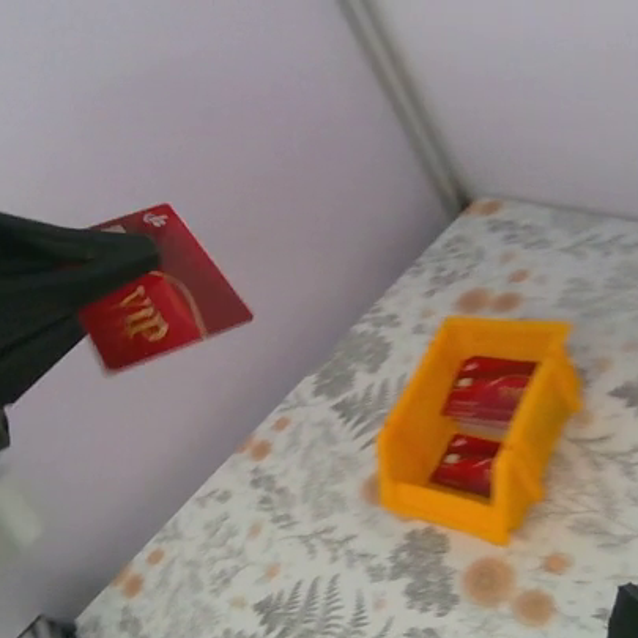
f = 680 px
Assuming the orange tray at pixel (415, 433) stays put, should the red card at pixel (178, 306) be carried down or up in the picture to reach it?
down

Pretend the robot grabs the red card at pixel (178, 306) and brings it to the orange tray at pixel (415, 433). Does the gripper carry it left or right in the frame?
right

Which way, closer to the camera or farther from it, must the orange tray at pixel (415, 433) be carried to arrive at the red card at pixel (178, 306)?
closer

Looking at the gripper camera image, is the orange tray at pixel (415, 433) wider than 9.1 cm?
Yes

